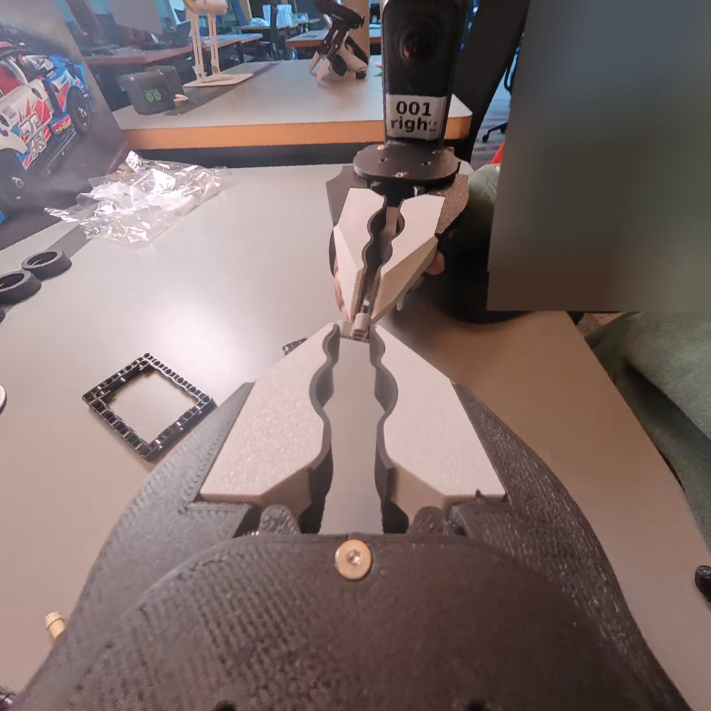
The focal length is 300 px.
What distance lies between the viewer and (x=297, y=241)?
0.387 meters

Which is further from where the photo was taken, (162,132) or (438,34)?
(162,132)

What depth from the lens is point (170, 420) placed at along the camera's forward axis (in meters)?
0.221

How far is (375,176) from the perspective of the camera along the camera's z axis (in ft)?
0.658

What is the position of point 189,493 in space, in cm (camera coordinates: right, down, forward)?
(-3.6, 3.0, 6.4)

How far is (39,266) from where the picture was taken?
13.50 inches

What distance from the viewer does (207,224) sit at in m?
0.427

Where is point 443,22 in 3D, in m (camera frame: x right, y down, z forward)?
(0.046, -0.172, 0.154)

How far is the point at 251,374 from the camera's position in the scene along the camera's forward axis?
0.808ft

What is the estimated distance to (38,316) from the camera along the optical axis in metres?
0.308

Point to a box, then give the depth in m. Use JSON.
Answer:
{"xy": [42, 115], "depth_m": 0.409}

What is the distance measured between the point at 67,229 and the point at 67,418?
14.76 inches

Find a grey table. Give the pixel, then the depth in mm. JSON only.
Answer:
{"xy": [192, 307], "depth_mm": 307}

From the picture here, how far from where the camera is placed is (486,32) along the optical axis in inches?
33.91

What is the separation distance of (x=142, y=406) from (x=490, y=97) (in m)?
1.115

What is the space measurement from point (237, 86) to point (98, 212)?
27.12 inches

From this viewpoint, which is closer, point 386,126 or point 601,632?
point 601,632

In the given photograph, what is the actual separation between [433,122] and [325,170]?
40.4 centimetres

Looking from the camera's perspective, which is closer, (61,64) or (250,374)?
(250,374)
